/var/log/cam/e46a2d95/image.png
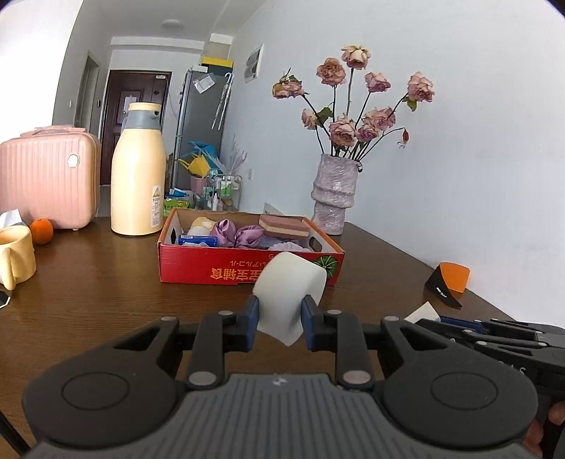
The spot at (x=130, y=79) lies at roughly 339.4 cm from the camera.
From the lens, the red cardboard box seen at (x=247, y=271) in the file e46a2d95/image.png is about 42.7 cm away.
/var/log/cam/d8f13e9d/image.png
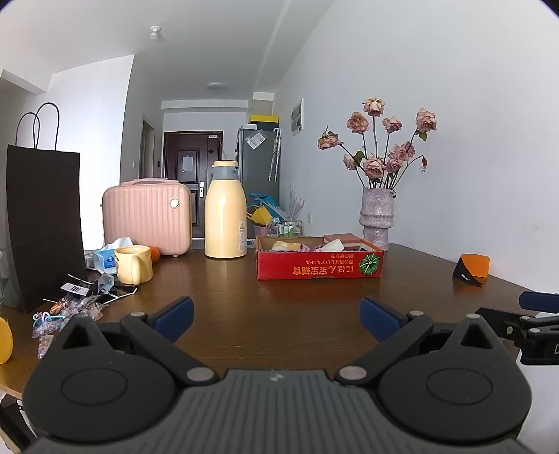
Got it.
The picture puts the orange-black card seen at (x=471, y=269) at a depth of 59.1 cm.
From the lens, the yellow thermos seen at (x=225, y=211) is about 78.4 cm away.
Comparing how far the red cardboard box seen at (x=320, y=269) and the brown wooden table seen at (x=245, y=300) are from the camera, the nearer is the brown wooden table.
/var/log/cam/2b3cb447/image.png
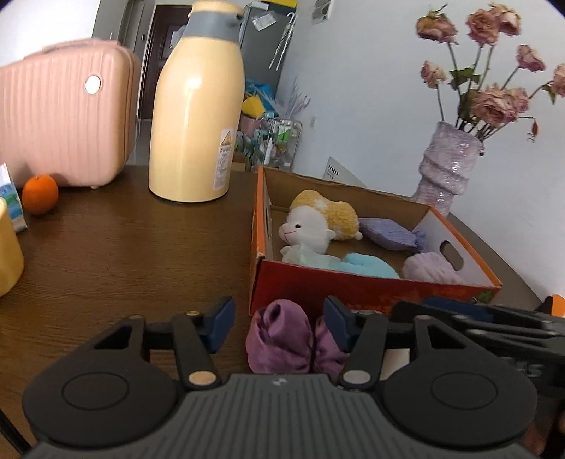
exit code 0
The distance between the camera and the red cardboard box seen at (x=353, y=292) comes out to 22.2 cm.
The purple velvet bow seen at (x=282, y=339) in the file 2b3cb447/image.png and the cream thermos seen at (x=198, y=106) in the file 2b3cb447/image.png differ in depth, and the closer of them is the purple velvet bow.
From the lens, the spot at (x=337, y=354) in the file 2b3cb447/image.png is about 17.1 cm away.
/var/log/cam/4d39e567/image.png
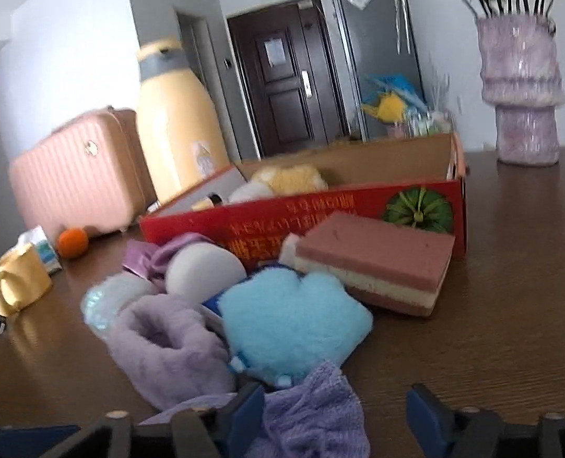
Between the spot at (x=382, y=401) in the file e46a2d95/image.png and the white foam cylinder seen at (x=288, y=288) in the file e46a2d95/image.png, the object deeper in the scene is the white foam cylinder seen at (x=288, y=288) in the file e46a2d95/image.png.
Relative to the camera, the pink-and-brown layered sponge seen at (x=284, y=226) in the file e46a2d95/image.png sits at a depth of 56.6 cm.
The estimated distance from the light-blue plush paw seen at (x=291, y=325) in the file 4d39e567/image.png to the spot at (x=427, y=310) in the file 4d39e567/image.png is 8.7 cm.
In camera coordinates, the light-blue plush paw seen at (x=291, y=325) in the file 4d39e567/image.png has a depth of 20.3 cm.
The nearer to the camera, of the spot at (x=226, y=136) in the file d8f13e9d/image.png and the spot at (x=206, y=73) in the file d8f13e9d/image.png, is the spot at (x=206, y=73) in the file d8f13e9d/image.png.
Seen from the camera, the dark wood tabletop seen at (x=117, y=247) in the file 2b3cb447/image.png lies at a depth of 26.4 cm.
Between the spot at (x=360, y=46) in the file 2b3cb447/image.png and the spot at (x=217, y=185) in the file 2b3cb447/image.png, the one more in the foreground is the spot at (x=217, y=185) in the file 2b3cb447/image.png.
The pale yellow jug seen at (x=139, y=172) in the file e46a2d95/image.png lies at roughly 50.8 cm from the camera.
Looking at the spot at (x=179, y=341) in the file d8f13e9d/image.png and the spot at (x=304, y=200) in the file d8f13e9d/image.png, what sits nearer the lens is the spot at (x=179, y=341) in the file d8f13e9d/image.png.
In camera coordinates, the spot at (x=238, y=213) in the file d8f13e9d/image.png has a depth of 80.6 cm.
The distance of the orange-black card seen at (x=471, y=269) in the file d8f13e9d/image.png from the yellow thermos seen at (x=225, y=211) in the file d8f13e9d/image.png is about 75.9 cm.
